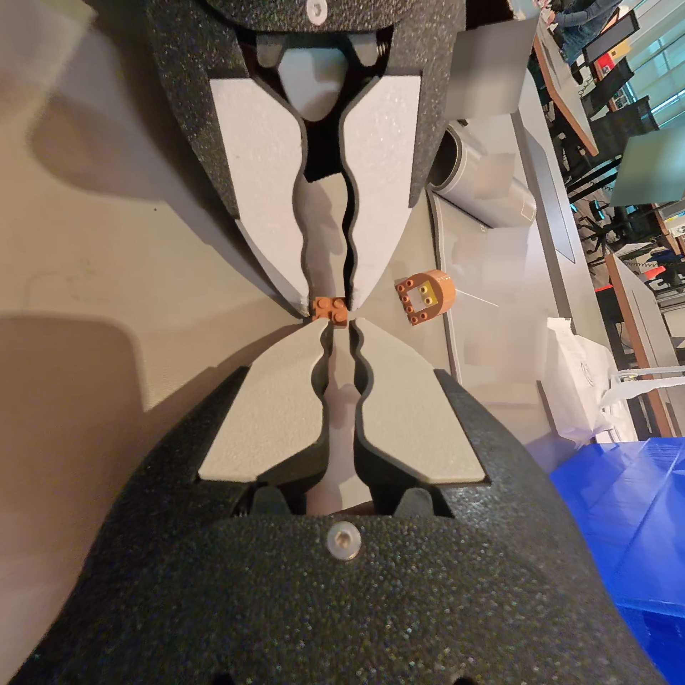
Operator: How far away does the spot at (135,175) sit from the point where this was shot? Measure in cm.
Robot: Approximately 12.6 centimetres
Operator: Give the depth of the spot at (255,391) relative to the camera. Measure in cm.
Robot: Approximately 8.5 centimetres
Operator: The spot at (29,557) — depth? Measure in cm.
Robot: Approximately 8.3 centimetres
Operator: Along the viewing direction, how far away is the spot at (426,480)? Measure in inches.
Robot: Approximately 2.5 inches
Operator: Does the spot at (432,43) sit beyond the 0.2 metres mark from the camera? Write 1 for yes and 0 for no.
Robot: 0
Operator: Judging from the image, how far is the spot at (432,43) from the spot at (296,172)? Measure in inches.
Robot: Approximately 2.2 inches
